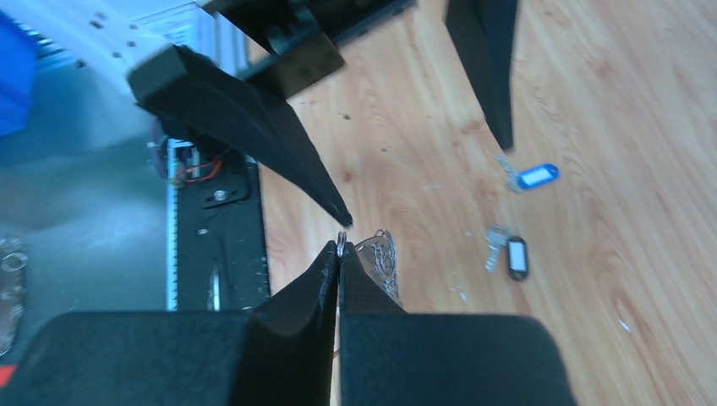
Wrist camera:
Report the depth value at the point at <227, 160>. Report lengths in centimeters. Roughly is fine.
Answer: 50
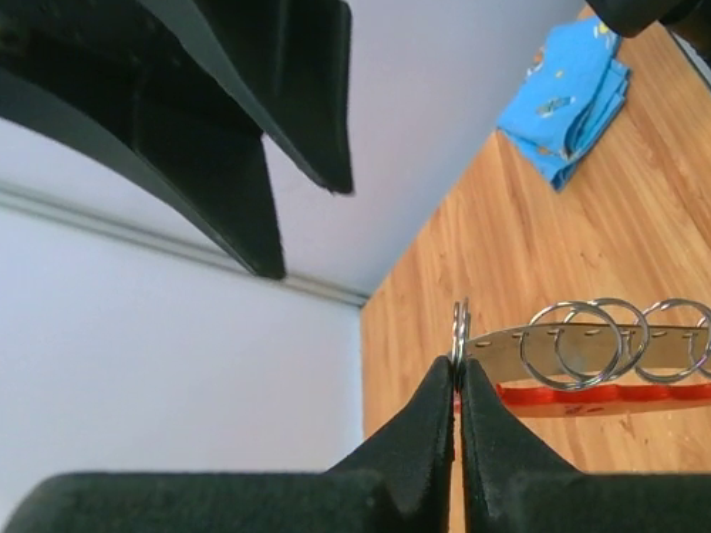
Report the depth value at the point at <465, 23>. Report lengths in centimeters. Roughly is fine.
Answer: 82
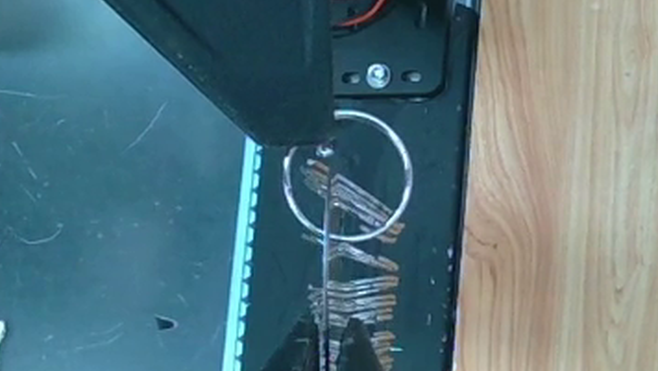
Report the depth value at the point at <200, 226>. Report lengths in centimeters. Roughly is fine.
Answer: 48
